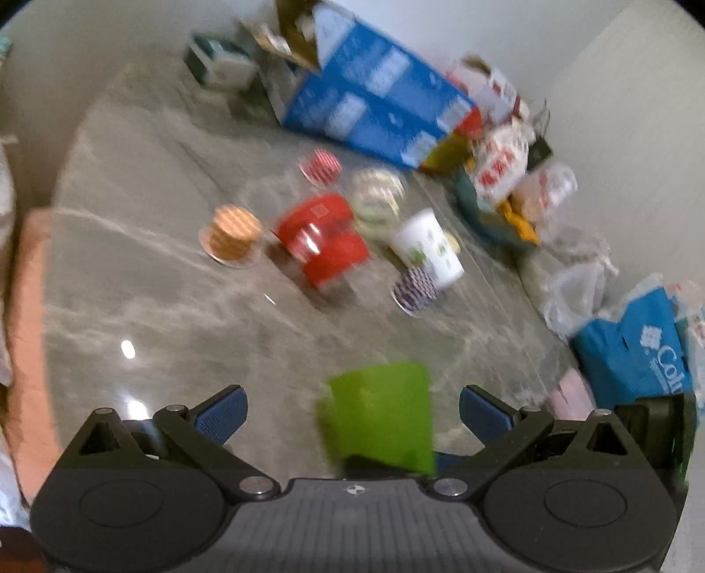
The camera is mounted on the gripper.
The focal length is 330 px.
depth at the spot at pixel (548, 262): 61.6 cm.
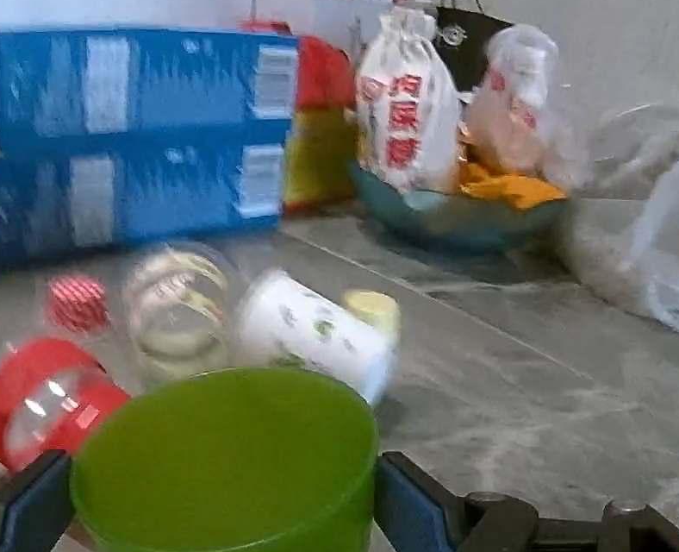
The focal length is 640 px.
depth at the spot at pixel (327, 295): 53.4 cm.
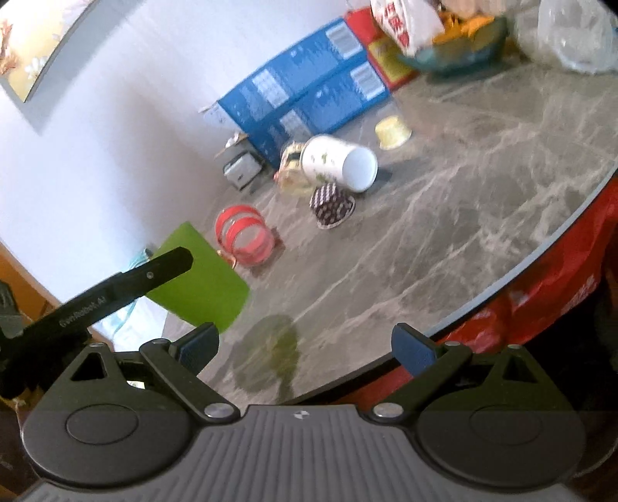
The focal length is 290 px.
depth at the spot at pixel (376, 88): 51.6 cm.
